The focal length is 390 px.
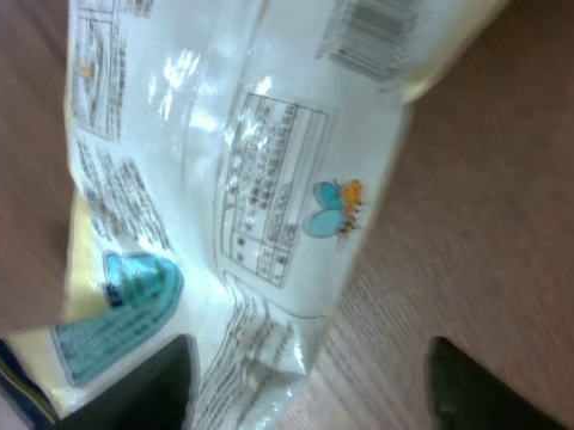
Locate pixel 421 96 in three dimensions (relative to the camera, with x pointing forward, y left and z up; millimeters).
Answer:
(138, -49, 43)

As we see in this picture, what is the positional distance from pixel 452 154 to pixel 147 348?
0.425ft

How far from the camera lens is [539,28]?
125 millimetres

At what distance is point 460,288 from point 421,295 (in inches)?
0.67

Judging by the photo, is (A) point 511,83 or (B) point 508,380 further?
(B) point 508,380

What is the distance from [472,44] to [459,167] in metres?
0.044

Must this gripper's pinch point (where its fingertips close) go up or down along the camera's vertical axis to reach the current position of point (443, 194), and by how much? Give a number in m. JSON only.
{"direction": "up", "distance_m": 0.043}

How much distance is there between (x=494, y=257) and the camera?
0.156m

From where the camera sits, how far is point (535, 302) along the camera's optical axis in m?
0.162

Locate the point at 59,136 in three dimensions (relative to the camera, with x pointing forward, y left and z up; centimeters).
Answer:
(16.0, 9.1, 3.2)

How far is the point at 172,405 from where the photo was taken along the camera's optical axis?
81 millimetres

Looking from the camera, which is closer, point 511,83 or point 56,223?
point 511,83

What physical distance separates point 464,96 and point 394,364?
124 millimetres

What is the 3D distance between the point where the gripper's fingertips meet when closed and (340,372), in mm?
104

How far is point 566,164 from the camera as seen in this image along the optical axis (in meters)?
0.140

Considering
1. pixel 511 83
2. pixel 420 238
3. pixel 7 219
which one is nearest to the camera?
pixel 511 83

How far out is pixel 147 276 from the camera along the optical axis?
0.440 ft

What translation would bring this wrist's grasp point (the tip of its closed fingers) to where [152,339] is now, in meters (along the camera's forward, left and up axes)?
(0.039, 0.051, -0.008)

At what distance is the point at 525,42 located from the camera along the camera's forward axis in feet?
0.416

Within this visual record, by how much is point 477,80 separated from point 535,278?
0.287ft

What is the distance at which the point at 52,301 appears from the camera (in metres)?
0.192

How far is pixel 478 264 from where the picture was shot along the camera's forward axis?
158 millimetres

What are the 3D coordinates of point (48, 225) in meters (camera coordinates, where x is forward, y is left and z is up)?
(0.176, 0.105, -0.004)

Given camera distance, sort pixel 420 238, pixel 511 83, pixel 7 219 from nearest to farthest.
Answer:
pixel 511 83, pixel 420 238, pixel 7 219

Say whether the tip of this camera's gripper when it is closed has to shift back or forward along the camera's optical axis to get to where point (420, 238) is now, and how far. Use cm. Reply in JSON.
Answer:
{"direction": "forward", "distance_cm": 6.3}

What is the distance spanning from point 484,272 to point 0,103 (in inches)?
8.20
